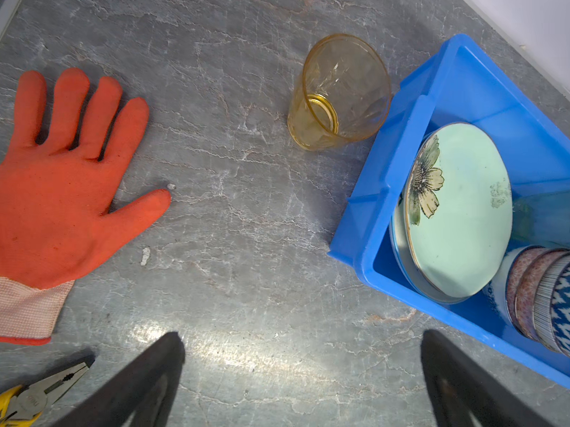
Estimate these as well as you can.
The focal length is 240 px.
Operator: Counting everything to the gripper's left as seen by the camera, is the orange glove at (x=41, y=230) one of the things counted?
Robot: yes
Operator: If you cut the picture in two and binned the half without the orange glove at (x=41, y=230), which half, left or right, did you bin?
Robot: right
